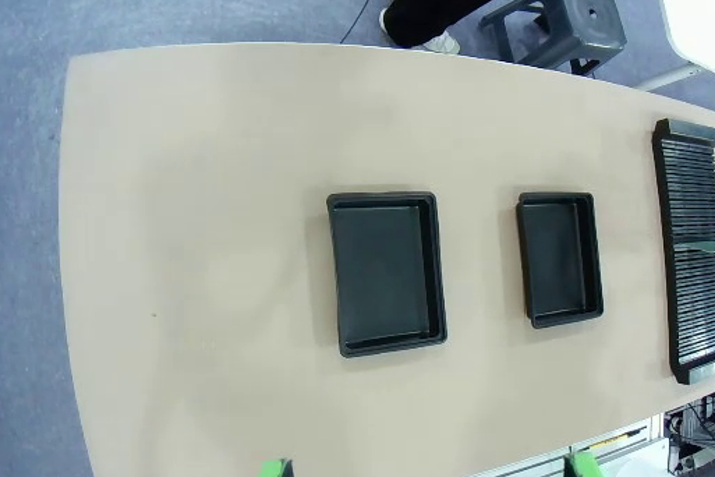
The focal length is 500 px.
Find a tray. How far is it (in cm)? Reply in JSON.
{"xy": [390, 301], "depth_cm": 62.7}
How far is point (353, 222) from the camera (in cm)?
60.1
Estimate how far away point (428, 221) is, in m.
0.620
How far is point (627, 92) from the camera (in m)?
0.789
